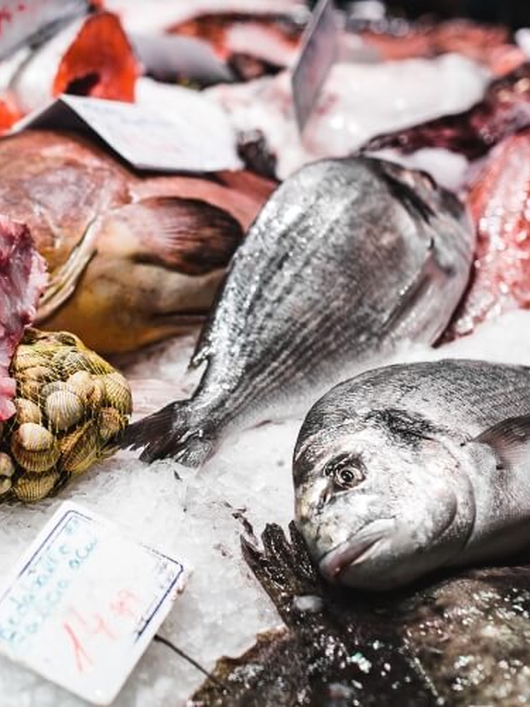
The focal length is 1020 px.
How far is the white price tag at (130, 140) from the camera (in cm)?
85.3
